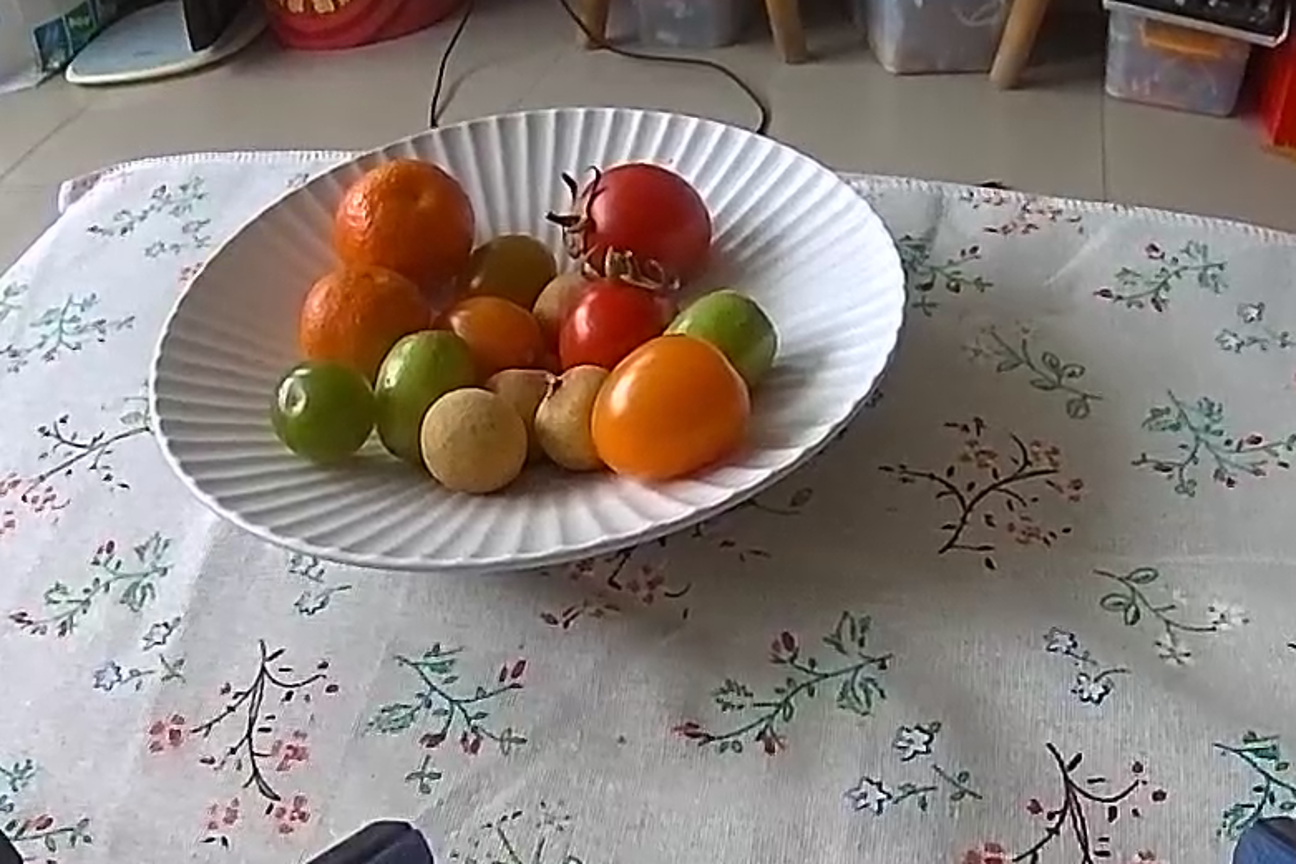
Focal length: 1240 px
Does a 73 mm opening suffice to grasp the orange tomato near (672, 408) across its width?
Yes.

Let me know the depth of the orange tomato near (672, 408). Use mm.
274 mm.

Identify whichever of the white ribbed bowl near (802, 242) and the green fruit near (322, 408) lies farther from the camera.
The white ribbed bowl.

